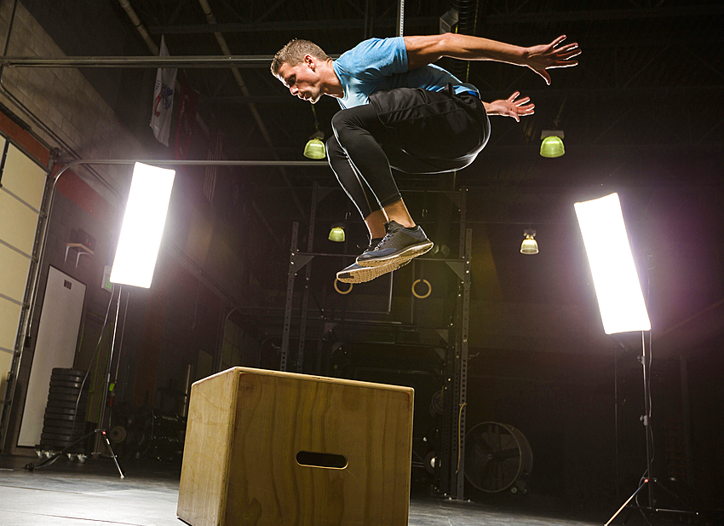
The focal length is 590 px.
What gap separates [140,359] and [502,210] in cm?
902

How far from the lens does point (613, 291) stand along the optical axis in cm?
569

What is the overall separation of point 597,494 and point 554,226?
6322 millimetres

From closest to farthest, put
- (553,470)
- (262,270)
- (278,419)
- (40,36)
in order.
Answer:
(278,419) < (40,36) < (553,470) < (262,270)

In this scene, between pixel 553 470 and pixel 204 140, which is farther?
pixel 553 470

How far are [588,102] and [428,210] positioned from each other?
15.2ft

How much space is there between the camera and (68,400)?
21.9ft

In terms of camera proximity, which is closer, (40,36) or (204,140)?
(40,36)

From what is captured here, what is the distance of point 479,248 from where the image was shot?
1601 centimetres

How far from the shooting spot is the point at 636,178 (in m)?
11.6

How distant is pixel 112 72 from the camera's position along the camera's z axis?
28.0 ft

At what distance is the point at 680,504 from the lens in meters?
7.68

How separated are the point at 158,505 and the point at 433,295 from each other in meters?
12.3

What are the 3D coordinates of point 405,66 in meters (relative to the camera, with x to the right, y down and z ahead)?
(0.16, -0.72, 2.16)

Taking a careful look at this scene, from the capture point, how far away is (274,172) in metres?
13.9

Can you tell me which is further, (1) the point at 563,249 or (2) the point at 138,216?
(1) the point at 563,249

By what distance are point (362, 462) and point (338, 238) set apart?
10.3 metres

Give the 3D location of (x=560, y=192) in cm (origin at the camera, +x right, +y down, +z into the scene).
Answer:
(434, -154, 1312)

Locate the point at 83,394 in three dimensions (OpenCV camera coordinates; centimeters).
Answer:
(-316, 149, 661)

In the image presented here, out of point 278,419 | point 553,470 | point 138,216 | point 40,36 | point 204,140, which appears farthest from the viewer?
point 553,470

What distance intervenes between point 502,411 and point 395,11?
9734 millimetres

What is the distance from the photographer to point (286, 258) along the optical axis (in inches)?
677

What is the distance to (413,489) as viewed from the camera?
876 centimetres
